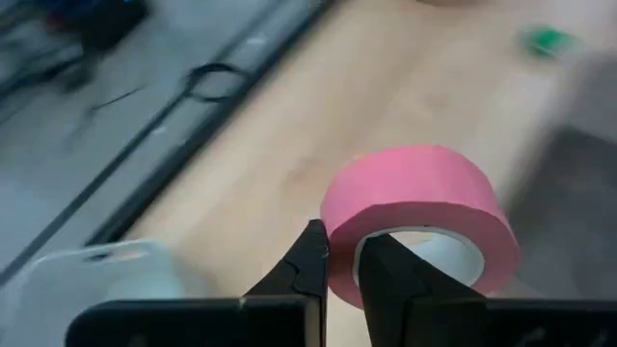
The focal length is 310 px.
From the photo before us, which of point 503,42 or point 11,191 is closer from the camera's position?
point 503,42

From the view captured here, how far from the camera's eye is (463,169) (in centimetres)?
9.9

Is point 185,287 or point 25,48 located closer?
point 185,287

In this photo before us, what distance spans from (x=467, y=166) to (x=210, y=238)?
0.925ft

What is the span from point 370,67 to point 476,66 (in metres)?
0.117

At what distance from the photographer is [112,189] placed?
1.494m

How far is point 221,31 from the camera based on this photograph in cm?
184.0

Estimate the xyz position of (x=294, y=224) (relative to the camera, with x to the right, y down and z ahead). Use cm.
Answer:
(-1.7, 4.7, 31.3)

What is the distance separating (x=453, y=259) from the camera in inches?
4.38

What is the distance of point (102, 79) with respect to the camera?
188.5 cm

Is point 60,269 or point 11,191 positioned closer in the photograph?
point 60,269

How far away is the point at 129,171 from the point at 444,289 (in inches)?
67.78

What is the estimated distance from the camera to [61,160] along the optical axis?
1.675 m

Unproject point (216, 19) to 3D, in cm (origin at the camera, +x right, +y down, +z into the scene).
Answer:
(-57.9, -96.2, 189.9)

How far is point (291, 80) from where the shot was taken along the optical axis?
39.5 centimetres

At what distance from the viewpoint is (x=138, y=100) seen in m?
1.736

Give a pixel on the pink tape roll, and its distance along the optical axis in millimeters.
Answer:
(415, 217), 87 millimeters

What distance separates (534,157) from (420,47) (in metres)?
0.178
